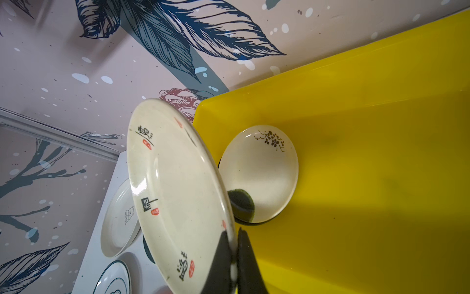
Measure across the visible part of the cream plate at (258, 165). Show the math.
Physical span ~ 14.4 cm
Edge pixels: (246, 129), (275, 215)
Span in pixels = sqrt((275 - 246)**2 + (215 - 129)**2) = 91 px
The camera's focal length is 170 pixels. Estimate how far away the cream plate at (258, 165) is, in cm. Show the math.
Depth = focal length * physical span / span in pixels = 170 * 14.4 / 91 = 26.9 cm
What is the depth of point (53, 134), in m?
0.581
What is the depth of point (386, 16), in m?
0.250
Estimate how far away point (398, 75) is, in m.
0.186
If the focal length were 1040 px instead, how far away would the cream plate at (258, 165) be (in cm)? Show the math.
Depth = focal length * physical span / span in pixels = 1040 * 14.4 / 91 = 164.6 cm
